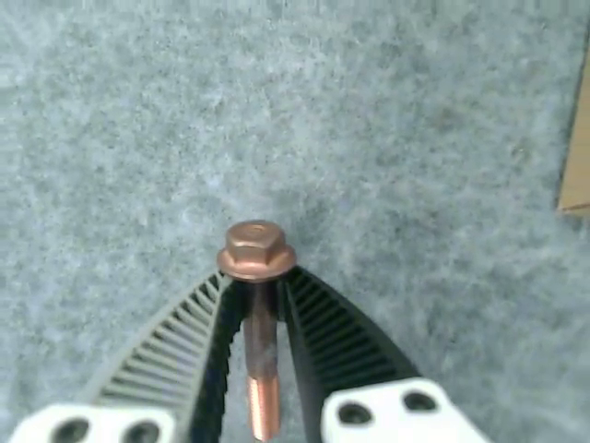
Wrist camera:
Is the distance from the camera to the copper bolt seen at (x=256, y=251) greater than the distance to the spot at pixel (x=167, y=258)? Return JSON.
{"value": false}
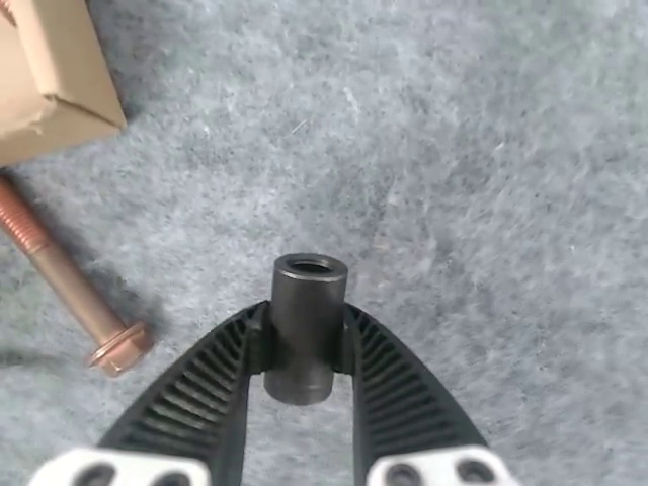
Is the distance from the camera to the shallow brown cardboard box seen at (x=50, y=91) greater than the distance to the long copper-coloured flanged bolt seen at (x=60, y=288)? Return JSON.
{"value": false}
